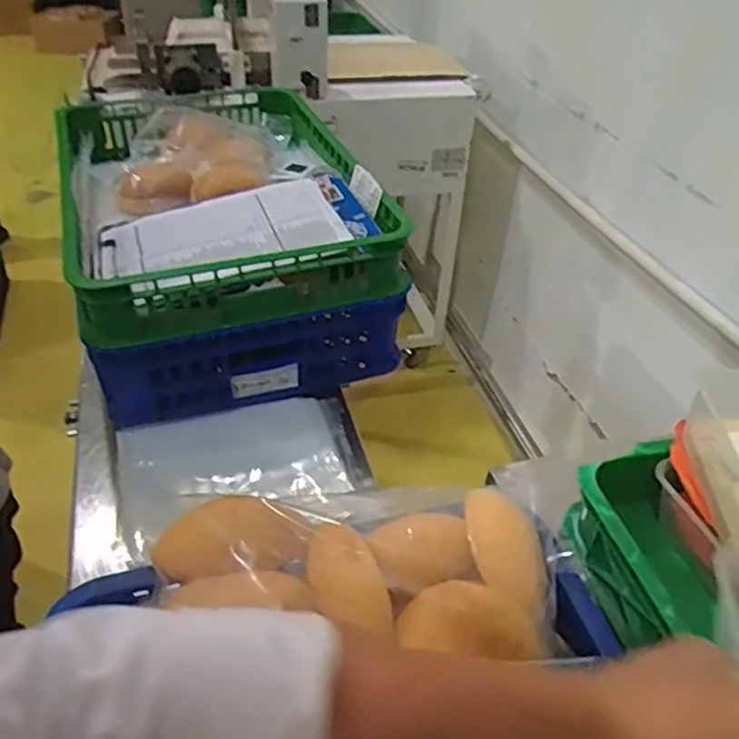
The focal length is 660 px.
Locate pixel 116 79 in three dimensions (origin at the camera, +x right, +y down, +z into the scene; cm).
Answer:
(-56.8, -65.1, 148.4)

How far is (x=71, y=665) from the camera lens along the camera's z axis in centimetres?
25.3

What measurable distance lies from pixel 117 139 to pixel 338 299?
0.54 m

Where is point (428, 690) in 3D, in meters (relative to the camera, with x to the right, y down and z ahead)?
(0.024, 0.130, 0.267)

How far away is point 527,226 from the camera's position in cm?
201.6

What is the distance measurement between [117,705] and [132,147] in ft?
3.06

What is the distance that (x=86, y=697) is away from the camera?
0.24 metres

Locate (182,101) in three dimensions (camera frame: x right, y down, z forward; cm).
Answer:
(-32.8, -47.1, 116.1)

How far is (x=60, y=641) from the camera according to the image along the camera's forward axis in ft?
0.86

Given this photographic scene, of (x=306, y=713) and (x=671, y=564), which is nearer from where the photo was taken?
(x=306, y=713)

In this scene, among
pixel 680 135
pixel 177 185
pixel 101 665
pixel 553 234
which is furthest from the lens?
pixel 553 234

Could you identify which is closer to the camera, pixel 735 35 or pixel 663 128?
pixel 735 35

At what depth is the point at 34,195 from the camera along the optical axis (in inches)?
100.45

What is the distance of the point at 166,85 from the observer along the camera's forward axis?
1.38 m

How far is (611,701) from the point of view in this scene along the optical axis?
0.28 meters

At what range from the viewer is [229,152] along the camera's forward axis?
3.420 feet

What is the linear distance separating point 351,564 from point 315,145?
0.76 meters

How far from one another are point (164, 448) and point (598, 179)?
1.27 meters

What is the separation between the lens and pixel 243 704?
0.843 feet

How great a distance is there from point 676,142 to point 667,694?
4.502 ft

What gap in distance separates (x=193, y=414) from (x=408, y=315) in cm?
152.9

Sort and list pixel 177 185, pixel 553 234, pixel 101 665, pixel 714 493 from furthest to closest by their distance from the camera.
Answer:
pixel 553 234 → pixel 177 185 → pixel 714 493 → pixel 101 665

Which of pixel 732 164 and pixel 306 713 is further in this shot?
pixel 732 164
